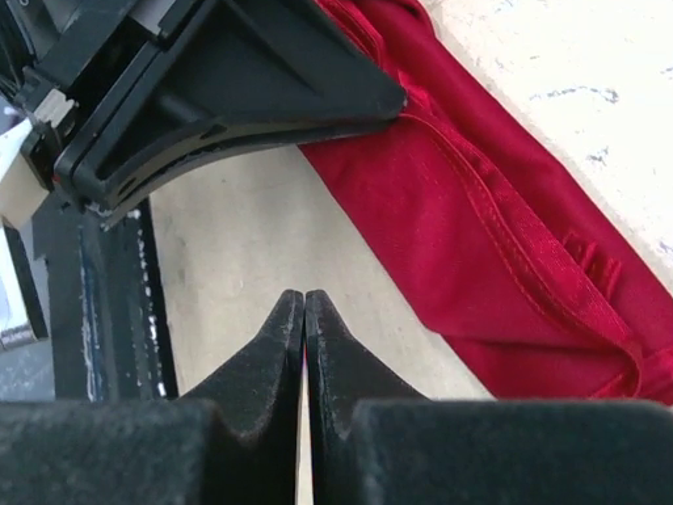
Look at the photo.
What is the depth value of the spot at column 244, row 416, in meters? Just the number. 0.070
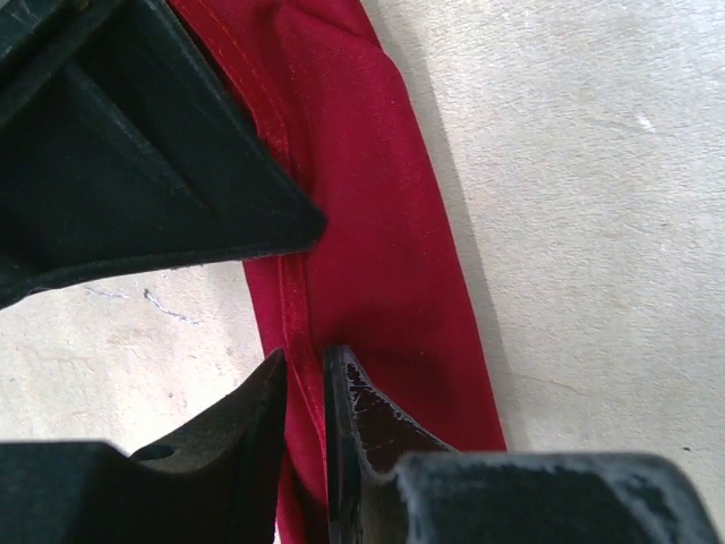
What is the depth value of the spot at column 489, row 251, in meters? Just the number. 0.143
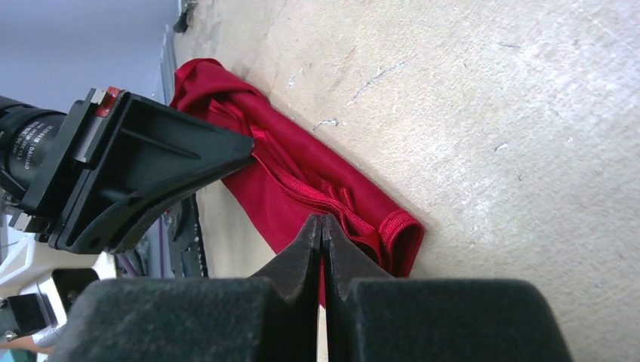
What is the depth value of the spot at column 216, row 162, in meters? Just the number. 0.203
